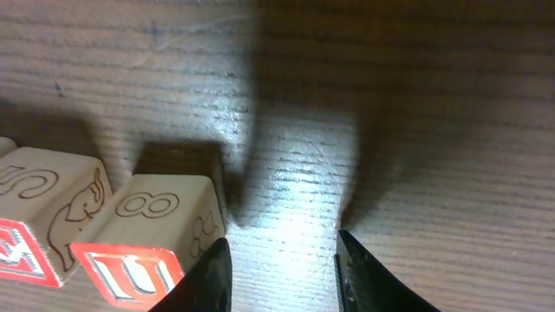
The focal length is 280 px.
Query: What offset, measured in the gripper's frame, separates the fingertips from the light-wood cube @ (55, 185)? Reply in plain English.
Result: To get to the light-wood cube @ (55, 185): 64 millimeters left, 29 millimeters up and 2 millimeters back.
